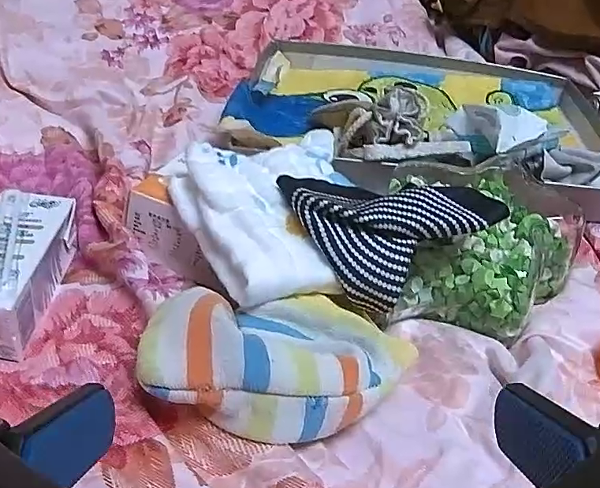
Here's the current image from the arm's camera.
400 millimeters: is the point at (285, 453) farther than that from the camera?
no
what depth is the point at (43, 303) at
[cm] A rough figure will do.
30 centimeters
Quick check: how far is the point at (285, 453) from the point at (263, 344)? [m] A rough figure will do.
0.05 meters
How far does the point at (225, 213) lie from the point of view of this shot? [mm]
298 millimeters
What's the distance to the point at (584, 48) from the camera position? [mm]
608 millimeters
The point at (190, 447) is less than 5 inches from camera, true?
no
